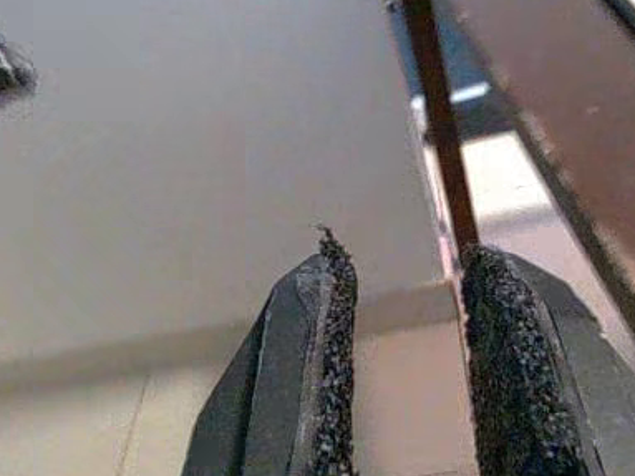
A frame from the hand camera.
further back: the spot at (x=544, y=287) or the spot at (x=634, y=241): spot at (x=634, y=241)
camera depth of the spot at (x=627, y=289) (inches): 7.9
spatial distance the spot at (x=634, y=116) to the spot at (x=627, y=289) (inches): 3.4
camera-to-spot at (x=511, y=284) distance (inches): 3.6
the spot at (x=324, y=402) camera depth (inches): 3.0
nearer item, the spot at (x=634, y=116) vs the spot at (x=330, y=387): spot at (x=330, y=387)
